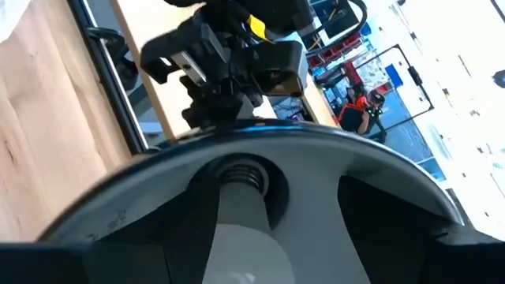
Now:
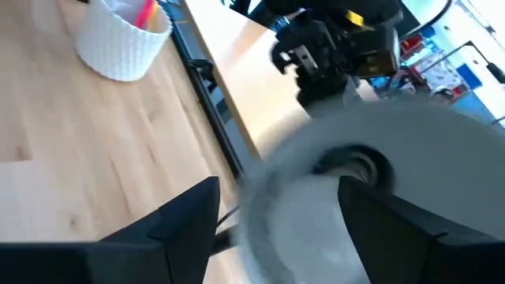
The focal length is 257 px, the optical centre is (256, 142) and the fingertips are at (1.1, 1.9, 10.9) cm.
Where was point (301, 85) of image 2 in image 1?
[192, 97]
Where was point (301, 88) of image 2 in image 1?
[192, 100]
